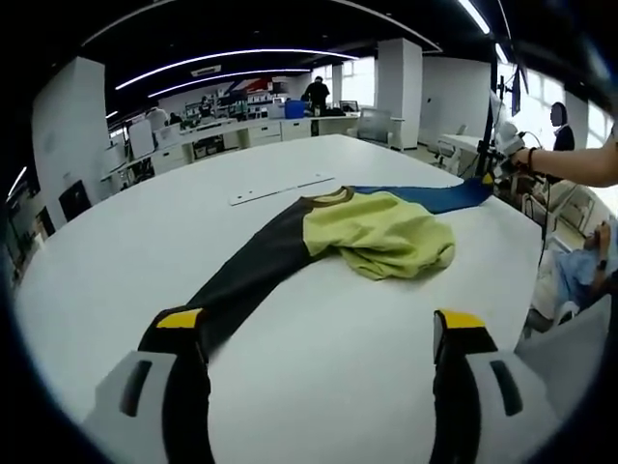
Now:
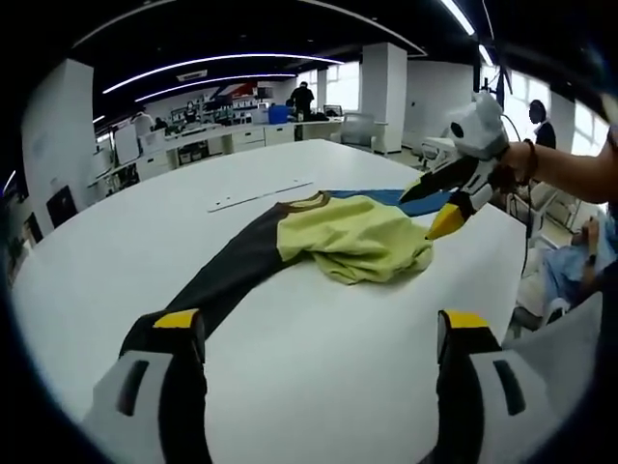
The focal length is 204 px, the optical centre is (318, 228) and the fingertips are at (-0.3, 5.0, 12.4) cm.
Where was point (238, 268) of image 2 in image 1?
[262, 263]
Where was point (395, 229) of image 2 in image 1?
[420, 226]
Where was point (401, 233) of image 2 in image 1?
[425, 230]
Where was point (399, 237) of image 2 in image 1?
[424, 234]
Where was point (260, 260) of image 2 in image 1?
[284, 256]
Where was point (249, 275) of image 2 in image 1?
[274, 271]
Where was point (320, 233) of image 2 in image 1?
[347, 228]
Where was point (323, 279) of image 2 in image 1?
[351, 275]
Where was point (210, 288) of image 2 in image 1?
[232, 284]
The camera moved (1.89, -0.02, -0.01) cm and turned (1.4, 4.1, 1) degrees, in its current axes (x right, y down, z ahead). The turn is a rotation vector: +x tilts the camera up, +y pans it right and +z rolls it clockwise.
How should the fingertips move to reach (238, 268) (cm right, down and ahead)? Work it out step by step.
Match in image 1: (262, 263)
Lens distortion: small
Corrected for the turn = (262, 263) rotated by (-1.4, -4.1, -1) degrees = (246, 270)
Shift in x = 246 − 238 = 8 px, too small to triangulate
Estimated depth ≈ 28.8 cm
Right of the camera ≈ -12.2 cm
Down from the camera ≈ 6.1 cm
From the fingertips = (right, down, depth) − fingertips = (-12.2, 6.1, 28.8) − (-0.3, 5.0, 12.4) = (-11.9, 1.1, 16.4) cm
Would the fingertips close on that exact spot? no
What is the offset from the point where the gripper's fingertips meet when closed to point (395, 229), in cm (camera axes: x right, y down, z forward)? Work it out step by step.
Match in image 1: (420, 226)
Lens distortion: small
Corrected for the turn = (420, 226) rotated by (-1.4, -4.1, -1) degrees = (402, 229)
Shift in x = 402 − 395 = 7 px, too small to triangulate
Estimated depth ≈ 30.1 cm
Right of the camera ≈ 12.0 cm
Down from the camera ≈ 0.2 cm
From the fingertips = (right, down, depth) − fingertips = (12.0, 0.2, 30.1) − (-0.3, 5.0, 12.4) = (12.3, -4.8, 17.7) cm
Would the fingertips close on that exact spot? no
